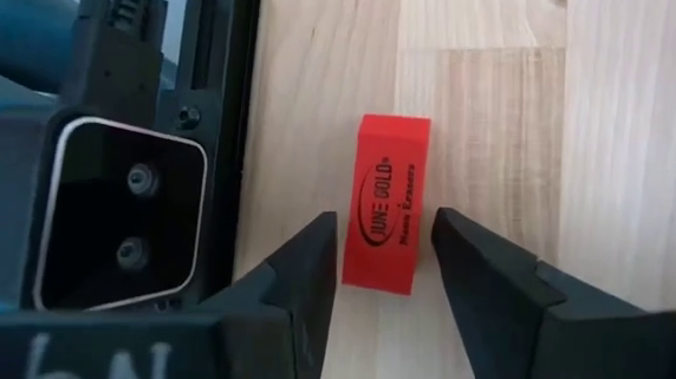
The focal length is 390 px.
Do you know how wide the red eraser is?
1.7 cm
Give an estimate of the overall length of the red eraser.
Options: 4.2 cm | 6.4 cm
4.2 cm
